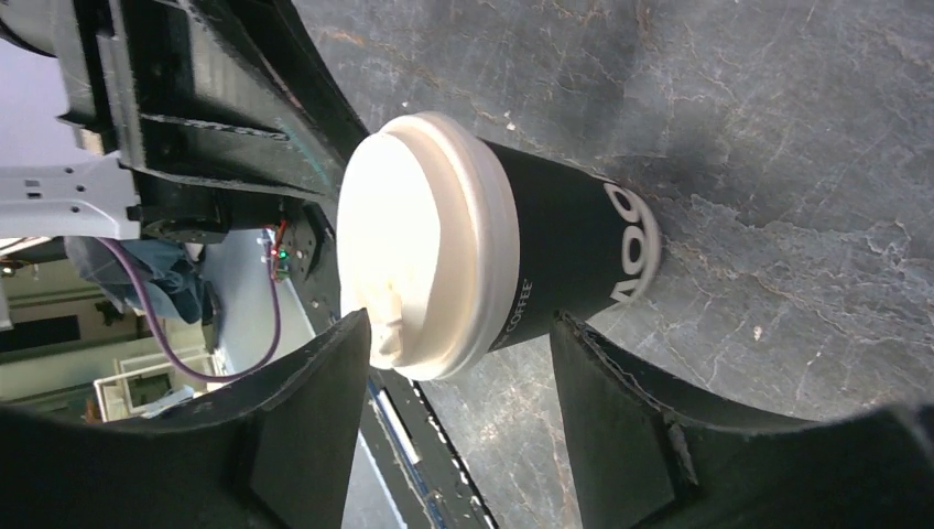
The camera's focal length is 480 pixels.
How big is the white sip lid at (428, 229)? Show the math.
Physical size ≈ 8.5 cm
Endpoints: (428, 112), (428, 379)
Apparent size = 379 − 112 = 267 px
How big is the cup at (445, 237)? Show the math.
Physical size ≈ 10.8 cm
Endpoints: (340, 281), (593, 176)
Apparent size = √((593 − 340)² + (281 − 176)²) = 274 px
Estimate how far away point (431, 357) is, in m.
0.148
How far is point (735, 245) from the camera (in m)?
0.189
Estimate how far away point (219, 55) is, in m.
0.164
